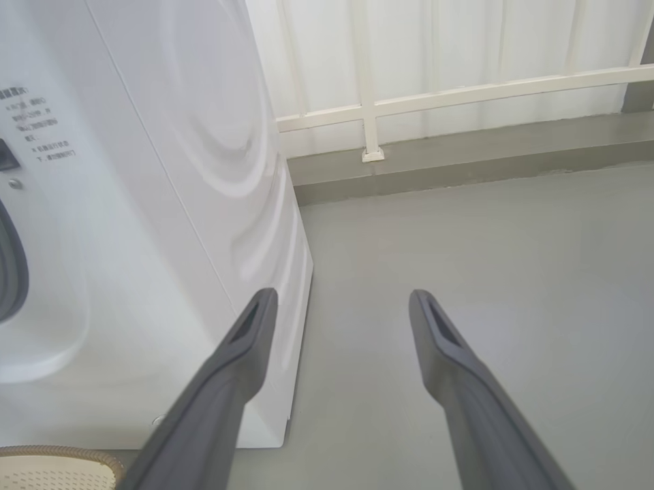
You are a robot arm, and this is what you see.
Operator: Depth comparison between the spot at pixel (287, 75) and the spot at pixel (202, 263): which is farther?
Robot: spot at pixel (287, 75)
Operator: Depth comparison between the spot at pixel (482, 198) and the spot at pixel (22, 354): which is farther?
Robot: spot at pixel (482, 198)
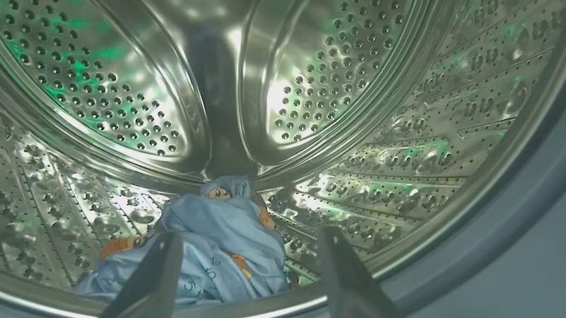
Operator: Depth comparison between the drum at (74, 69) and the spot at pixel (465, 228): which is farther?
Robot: drum at (74, 69)
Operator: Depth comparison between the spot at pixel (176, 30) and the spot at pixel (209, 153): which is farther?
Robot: spot at pixel (209, 153)
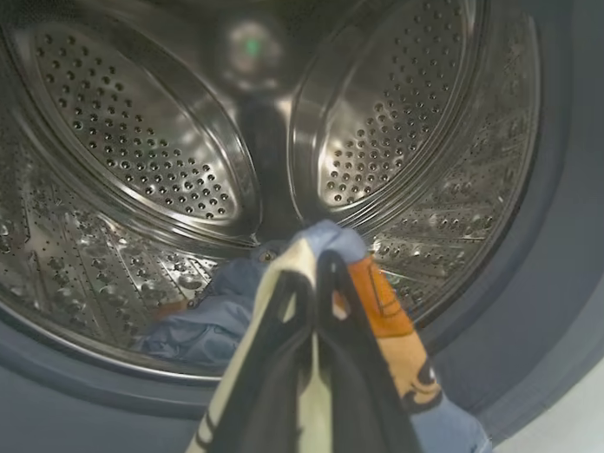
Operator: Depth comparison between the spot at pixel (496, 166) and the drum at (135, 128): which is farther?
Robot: drum at (135, 128)
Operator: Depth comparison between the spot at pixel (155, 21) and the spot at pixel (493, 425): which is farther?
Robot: spot at pixel (155, 21)
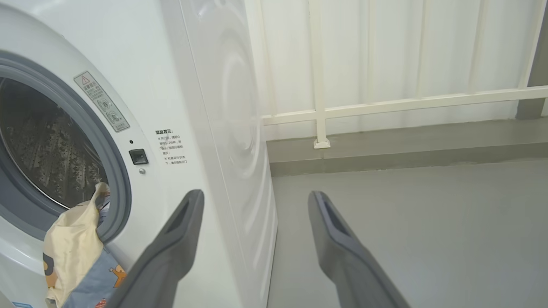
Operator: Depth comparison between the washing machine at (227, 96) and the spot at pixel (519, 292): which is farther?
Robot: spot at pixel (519, 292)
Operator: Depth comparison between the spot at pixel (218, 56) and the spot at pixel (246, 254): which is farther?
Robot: spot at pixel (246, 254)
